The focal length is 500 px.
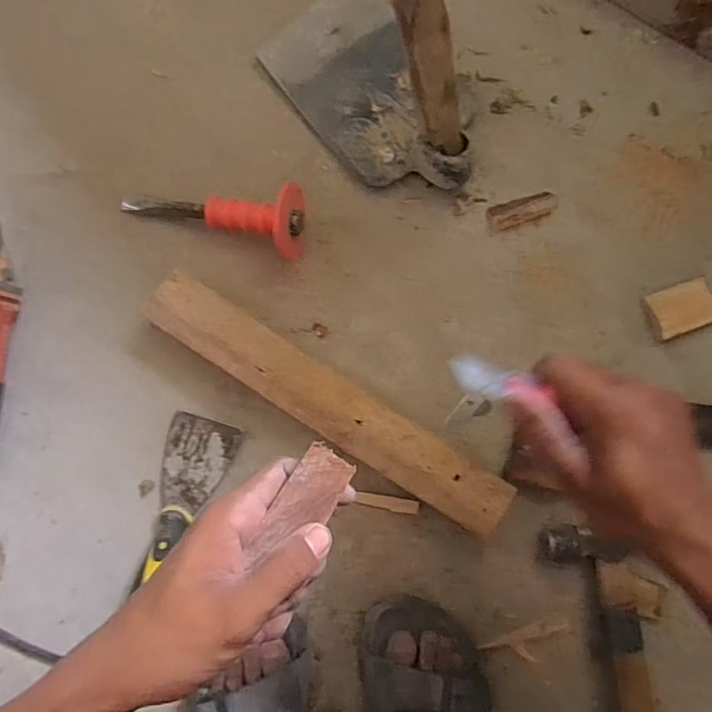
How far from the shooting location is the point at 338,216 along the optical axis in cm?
56.1

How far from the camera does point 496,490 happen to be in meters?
0.487

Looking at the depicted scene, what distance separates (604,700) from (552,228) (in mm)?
491

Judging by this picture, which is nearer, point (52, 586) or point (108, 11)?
point (52, 586)

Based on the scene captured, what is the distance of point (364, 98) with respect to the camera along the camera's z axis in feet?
1.893

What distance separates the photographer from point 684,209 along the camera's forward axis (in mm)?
564

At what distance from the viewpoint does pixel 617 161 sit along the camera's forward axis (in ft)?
1.878

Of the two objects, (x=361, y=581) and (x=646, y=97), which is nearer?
(x=361, y=581)

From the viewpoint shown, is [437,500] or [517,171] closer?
[437,500]

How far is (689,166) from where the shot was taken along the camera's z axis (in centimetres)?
56.9

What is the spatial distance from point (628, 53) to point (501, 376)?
1.786 ft

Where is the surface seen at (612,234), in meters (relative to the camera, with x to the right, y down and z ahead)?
(0.297, -0.140, 0.564)

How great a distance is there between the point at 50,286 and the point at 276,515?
1.382ft

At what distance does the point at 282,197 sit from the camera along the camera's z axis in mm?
488

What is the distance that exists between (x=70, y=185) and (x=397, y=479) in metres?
0.467

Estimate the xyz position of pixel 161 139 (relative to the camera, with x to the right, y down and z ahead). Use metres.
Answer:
(-0.215, -0.241, 0.571)

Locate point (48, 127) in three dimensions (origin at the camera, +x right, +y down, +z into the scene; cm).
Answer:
(-33.3, -24.8, 56.6)

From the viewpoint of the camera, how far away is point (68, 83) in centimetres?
57.1

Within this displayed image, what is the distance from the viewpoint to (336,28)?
23.11 inches

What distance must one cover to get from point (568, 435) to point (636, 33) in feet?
1.914

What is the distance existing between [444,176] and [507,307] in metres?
0.159
